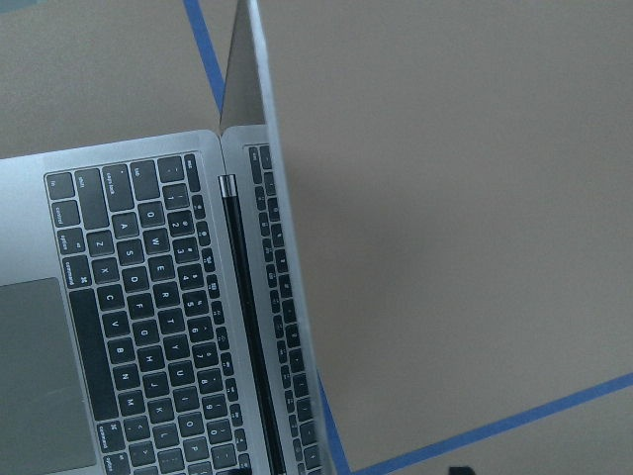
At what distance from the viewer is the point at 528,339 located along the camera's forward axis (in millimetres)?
362

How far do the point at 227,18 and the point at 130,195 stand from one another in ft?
0.478

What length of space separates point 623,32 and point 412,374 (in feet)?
1.028

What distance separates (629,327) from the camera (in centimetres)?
36.8

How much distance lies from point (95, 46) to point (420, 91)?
238 mm

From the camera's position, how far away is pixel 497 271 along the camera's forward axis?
0.358 m

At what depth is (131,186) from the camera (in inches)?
12.56

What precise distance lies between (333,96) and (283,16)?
2.68 inches

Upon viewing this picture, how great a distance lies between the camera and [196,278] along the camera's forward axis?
32.3 cm

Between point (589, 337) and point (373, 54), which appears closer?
point (373, 54)

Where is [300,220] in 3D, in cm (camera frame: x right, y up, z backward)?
(-1.2, 1.4, -34.3)

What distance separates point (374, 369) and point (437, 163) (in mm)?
165

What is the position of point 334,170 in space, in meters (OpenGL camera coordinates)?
(0.014, 0.051, -0.344)

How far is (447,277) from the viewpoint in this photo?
355 millimetres

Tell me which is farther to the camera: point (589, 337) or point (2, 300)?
point (589, 337)

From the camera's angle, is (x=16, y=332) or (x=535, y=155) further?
(x=535, y=155)

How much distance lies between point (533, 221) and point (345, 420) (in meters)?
0.212

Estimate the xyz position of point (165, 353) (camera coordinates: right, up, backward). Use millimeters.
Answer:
(-106, -80, -323)

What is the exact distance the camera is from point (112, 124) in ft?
1.077

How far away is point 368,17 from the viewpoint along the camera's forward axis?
1.115ft

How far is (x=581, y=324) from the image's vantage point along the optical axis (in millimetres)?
365
